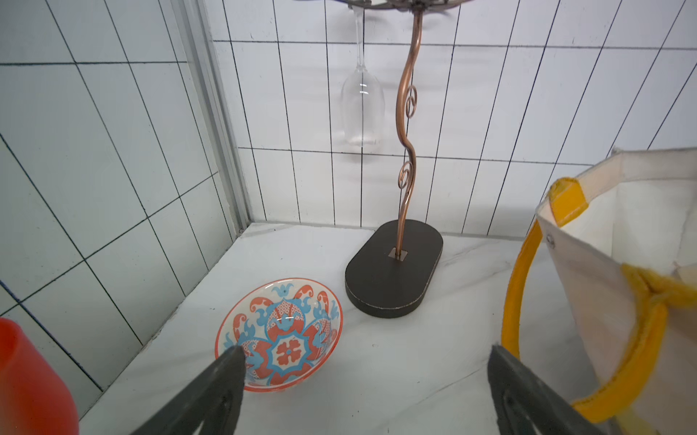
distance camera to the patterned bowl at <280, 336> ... 275 mm
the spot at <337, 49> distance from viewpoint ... 370 mm
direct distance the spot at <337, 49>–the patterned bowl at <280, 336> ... 381 mm
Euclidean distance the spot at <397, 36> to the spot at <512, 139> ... 237 mm
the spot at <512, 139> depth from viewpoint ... 402 mm
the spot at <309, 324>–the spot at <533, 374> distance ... 251 mm
